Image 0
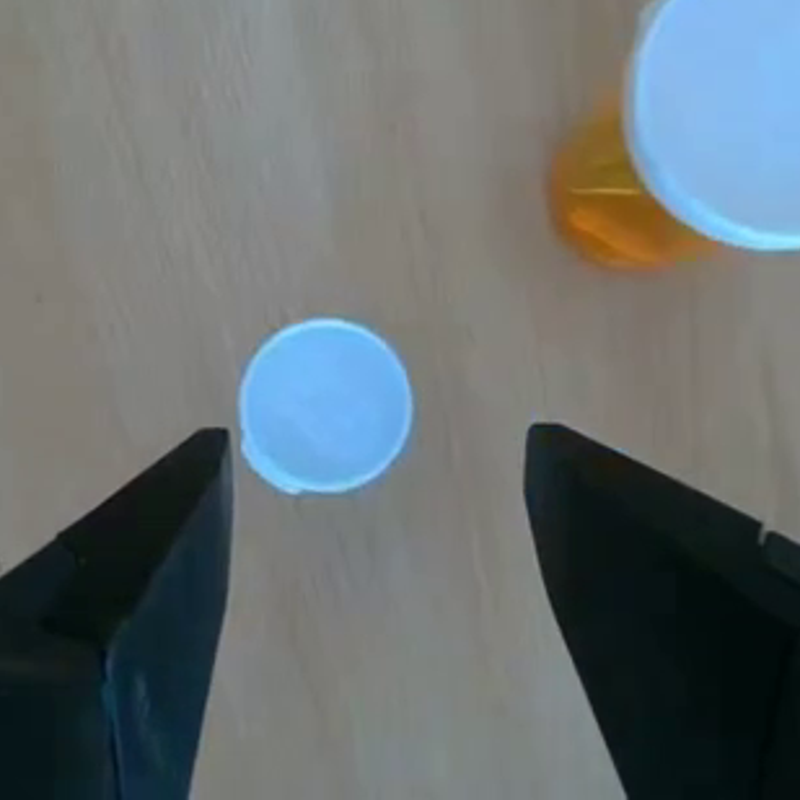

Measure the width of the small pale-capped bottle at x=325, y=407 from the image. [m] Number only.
0.025
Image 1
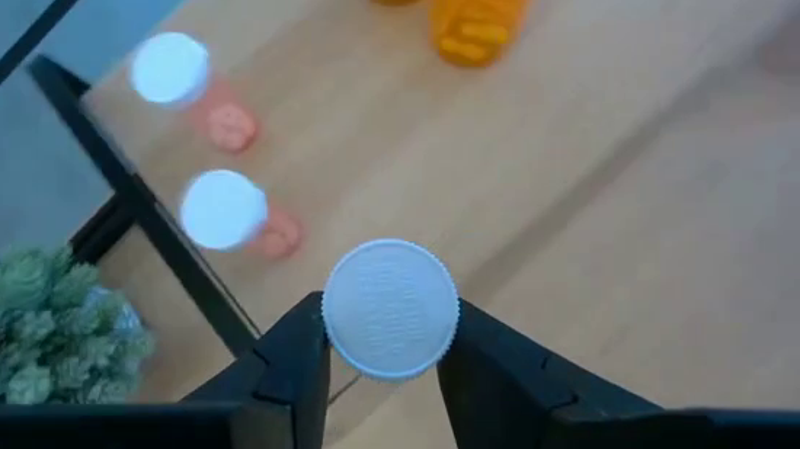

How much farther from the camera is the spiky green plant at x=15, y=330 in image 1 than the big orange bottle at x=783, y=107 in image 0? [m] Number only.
0.149
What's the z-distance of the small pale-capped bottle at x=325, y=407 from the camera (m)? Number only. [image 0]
0.121
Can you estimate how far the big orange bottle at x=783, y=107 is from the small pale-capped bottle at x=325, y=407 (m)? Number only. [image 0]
0.077
